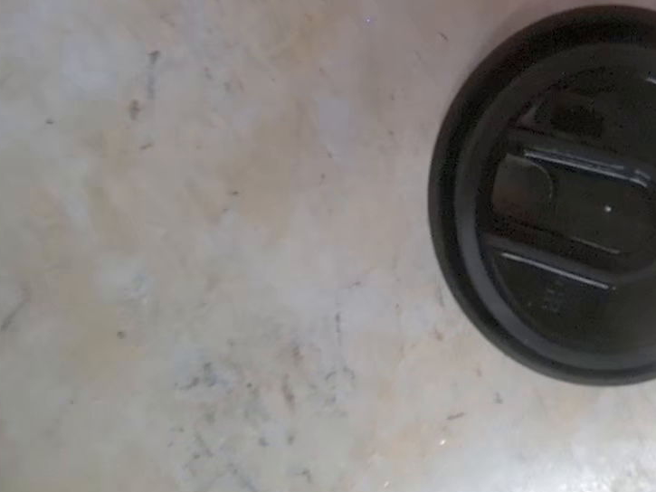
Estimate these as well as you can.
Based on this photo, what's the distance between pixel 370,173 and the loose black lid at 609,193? 6.7 centimeters
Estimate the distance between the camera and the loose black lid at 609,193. 13.1 centimeters
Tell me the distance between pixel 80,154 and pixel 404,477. 12.6 centimeters
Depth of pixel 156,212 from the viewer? 19.9 centimeters
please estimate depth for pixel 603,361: 13.8 centimeters
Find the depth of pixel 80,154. 20.4 centimeters
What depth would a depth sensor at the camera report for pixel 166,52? 18.8 centimeters
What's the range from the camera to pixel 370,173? 17.2 centimeters
